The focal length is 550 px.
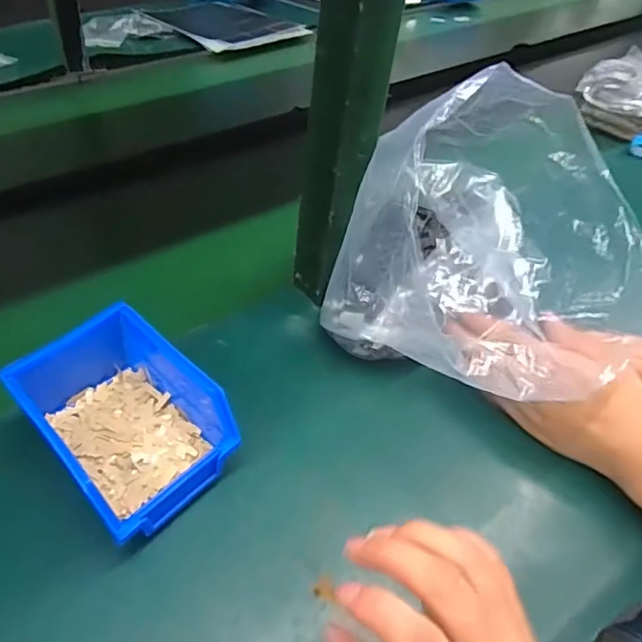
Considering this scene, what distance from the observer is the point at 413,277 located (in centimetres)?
48.4

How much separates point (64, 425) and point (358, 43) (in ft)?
1.148

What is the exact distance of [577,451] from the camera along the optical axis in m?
0.447

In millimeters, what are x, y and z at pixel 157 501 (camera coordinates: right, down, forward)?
(-110, 117, 358)

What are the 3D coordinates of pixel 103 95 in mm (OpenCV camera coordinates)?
(-390, -403, 920)

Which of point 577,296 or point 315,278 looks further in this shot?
point 315,278

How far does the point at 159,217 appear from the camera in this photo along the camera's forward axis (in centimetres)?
73.5

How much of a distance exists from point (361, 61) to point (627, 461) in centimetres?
33.8

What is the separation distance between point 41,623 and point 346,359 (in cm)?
29.7

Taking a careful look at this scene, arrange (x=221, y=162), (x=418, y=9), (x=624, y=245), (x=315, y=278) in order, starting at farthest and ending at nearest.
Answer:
(x=418, y=9) → (x=221, y=162) → (x=315, y=278) → (x=624, y=245)

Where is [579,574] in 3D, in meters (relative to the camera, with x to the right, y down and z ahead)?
(0.171, 0.171, 0.416)

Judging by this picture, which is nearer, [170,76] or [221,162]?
[221,162]

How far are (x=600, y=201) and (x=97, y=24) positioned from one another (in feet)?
3.482

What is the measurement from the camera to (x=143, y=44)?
40.42 inches

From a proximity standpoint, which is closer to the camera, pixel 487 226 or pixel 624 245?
pixel 624 245

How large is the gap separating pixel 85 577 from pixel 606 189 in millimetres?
431

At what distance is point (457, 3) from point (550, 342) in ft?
3.812

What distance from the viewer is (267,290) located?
22.57 inches

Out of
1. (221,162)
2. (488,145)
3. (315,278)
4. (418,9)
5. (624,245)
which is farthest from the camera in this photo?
(418,9)

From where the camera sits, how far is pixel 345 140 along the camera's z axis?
0.413 metres

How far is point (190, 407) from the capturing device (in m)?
0.421

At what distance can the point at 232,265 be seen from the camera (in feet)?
1.995

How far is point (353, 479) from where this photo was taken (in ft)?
1.468
